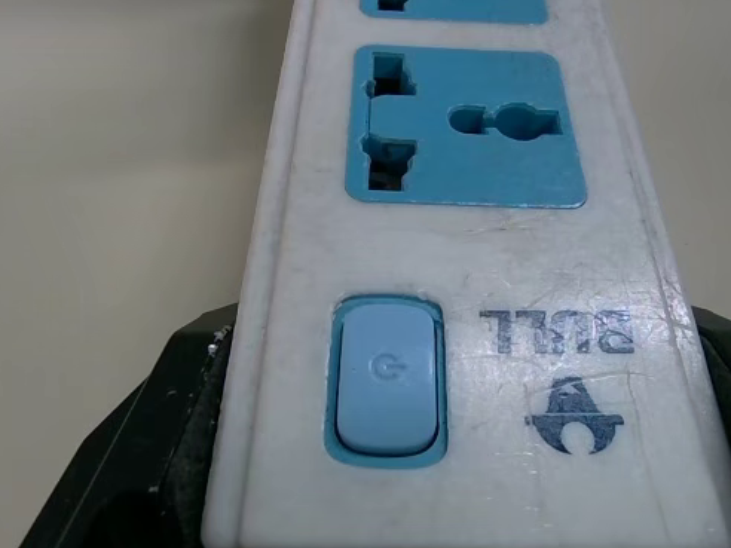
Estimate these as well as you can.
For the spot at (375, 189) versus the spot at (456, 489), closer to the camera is the spot at (456, 489).
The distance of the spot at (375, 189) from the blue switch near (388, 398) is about 3.2 cm.
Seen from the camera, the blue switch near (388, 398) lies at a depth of 6.5 cm.
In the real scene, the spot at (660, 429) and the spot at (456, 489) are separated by 2.4 cm, point to point.
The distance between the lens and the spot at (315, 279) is 7.3 cm.
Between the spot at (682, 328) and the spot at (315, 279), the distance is 4.5 cm.
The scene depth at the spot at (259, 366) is 6.8 cm.
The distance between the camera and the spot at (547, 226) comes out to 7.7 cm.
